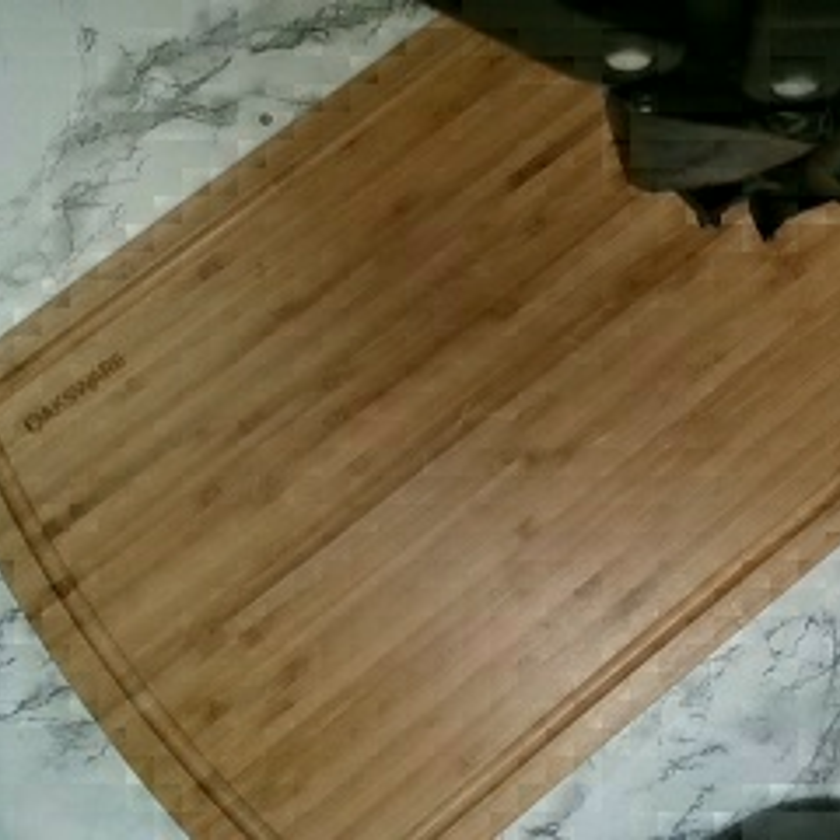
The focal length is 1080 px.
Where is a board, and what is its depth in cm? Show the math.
Pixel: (456, 474)
Opposite edges: (279, 133), (684, 674)
Apparent size = √((684 - 279)² + (674 - 133)²) = 676 px
Actual size ≈ 29.4 cm
Depth = focal length × actual size / apparent size = 1080 × 29.4 / 676 = 47.0 cm
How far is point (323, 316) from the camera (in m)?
0.469
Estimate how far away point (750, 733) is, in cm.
46.0
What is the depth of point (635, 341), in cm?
46.8
